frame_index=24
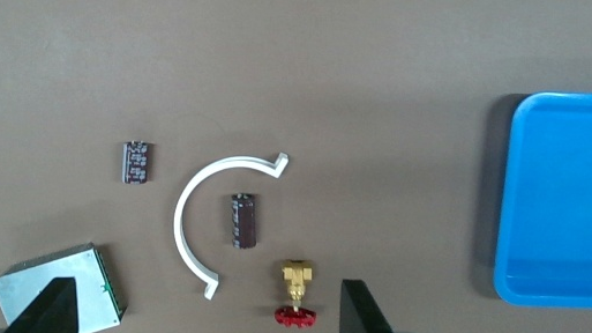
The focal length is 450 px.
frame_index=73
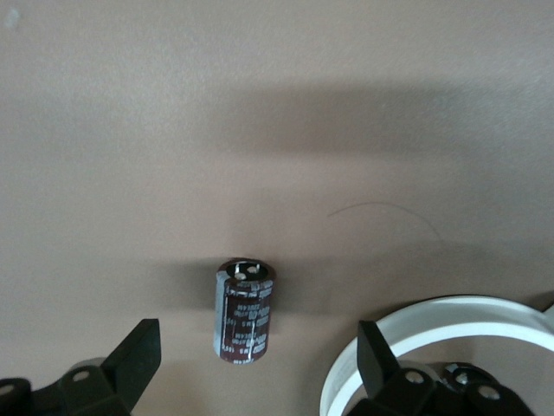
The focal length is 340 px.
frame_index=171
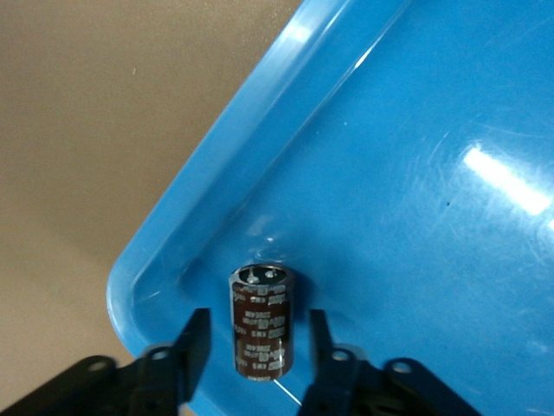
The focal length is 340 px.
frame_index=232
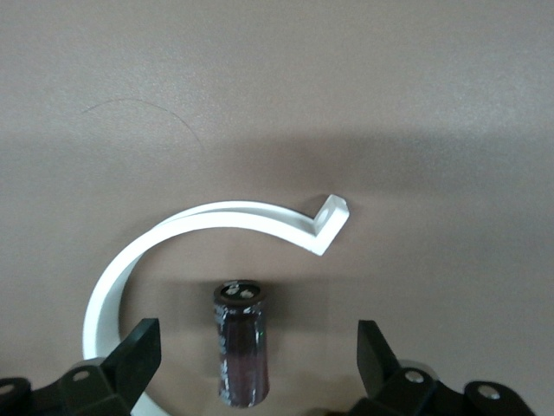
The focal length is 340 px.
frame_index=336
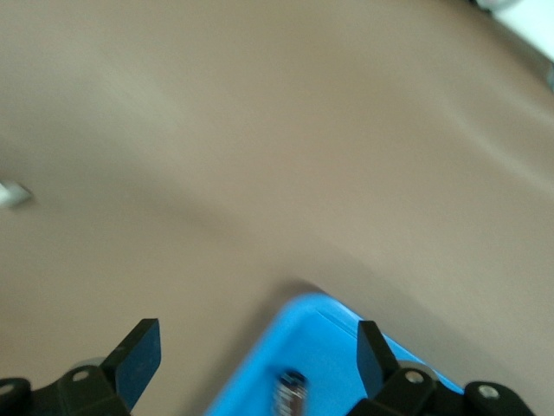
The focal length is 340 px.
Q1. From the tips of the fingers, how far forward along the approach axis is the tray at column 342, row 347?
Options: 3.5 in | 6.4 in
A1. 6.4 in

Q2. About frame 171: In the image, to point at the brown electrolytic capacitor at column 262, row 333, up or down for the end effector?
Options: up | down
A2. up

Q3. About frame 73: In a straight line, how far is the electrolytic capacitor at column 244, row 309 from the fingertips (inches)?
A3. 0.6 in.

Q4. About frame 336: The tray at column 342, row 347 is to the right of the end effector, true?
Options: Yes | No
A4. Yes

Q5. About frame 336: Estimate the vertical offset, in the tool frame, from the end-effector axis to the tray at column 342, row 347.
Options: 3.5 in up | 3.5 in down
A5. 3.5 in down

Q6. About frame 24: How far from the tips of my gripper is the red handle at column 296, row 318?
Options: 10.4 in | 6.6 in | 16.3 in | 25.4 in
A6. 16.3 in

